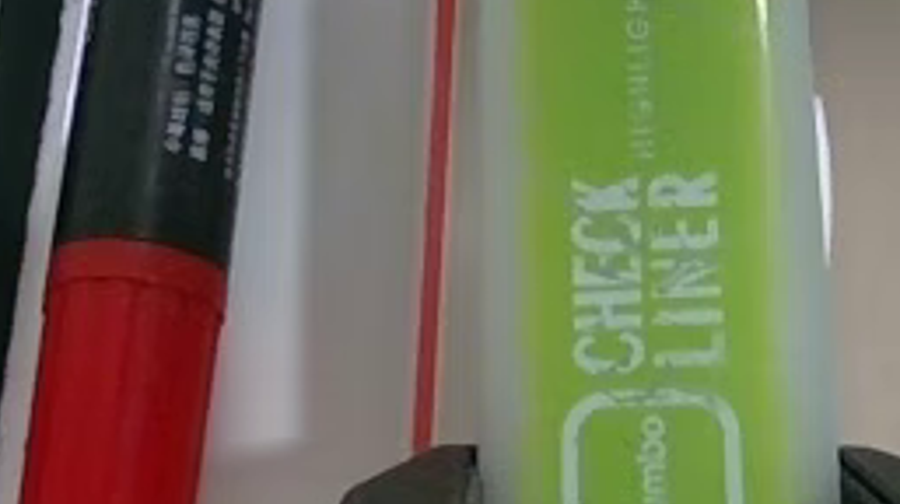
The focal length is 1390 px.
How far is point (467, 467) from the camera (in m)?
0.096
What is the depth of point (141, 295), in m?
0.144
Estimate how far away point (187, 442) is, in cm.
14.6
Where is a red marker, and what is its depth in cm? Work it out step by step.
Position in the image: (148, 215)
Endpoints: (87, 58), (250, 81)
Apparent size = √((250 − 87)² + (81 − 58)²) = 165 px
Physical size ≈ 1.8 cm
Distance from the camera = focal length × physical size ÷ apparent size = 1390 × 1.8 ÷ 165 = 15.2 cm
